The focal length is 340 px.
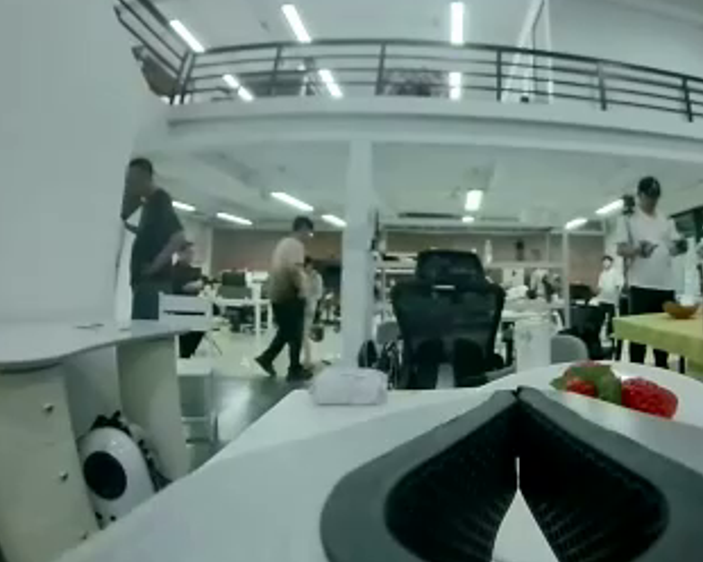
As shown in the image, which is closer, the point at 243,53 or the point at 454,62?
the point at 454,62

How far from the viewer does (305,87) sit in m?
3.922

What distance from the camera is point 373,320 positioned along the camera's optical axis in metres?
3.538

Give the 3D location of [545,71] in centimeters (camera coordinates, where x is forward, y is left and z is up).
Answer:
(316.4, -213.9, 255.0)

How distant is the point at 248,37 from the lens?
616.0cm

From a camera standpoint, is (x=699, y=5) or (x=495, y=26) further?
(x=495, y=26)

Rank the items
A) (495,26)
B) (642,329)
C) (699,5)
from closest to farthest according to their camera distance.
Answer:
(642,329)
(699,5)
(495,26)

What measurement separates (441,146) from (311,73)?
1927 millimetres

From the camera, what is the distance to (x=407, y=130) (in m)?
3.303

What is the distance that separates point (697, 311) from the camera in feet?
4.521

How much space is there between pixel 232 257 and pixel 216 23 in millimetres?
4420

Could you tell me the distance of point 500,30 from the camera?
4761 millimetres

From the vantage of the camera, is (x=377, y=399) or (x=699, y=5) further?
(x=699, y=5)

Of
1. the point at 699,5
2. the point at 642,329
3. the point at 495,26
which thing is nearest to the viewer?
the point at 642,329

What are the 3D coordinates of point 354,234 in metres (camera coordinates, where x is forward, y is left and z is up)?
(3.378, -0.022, 0.437)

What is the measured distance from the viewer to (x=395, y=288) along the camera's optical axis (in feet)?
5.218

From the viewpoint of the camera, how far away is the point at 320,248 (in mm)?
7176

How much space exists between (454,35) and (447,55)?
7.890 feet

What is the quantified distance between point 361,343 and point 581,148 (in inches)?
118.56

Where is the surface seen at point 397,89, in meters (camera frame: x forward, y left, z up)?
(3.572, -0.392, 2.151)

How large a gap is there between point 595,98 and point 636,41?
1363 millimetres

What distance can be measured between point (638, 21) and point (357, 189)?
4.622m

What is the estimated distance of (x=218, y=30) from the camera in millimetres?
5999
